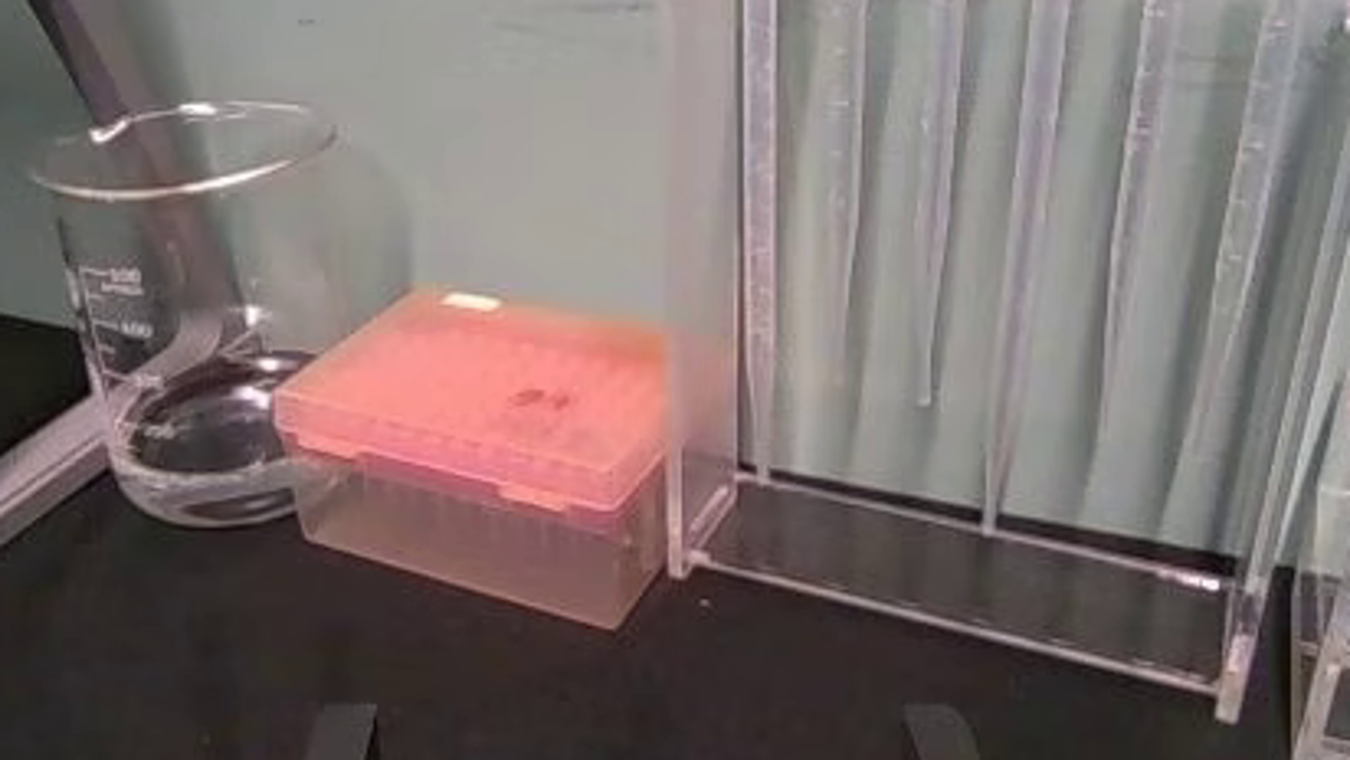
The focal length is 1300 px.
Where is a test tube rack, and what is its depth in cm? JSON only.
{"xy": [873, 391], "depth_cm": 39.6}
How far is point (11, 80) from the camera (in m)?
0.507
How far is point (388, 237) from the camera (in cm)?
46.5
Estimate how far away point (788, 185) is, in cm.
37.6
